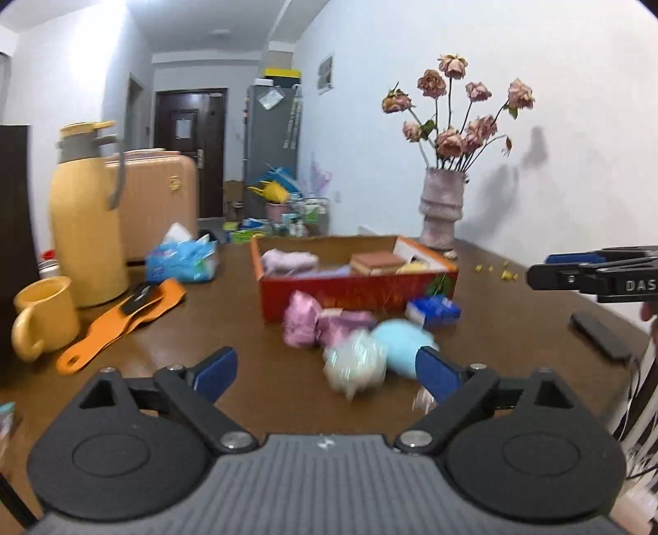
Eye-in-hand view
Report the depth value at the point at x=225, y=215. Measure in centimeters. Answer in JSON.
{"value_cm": 460.5}

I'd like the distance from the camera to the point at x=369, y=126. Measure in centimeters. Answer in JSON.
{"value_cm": 163.6}

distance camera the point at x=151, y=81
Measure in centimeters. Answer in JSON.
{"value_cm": 330.4}

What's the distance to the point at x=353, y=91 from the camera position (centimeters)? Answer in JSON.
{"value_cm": 178.6}

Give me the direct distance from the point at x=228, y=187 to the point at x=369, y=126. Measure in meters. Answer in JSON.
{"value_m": 3.266}

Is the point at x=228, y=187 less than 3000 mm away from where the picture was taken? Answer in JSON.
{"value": false}

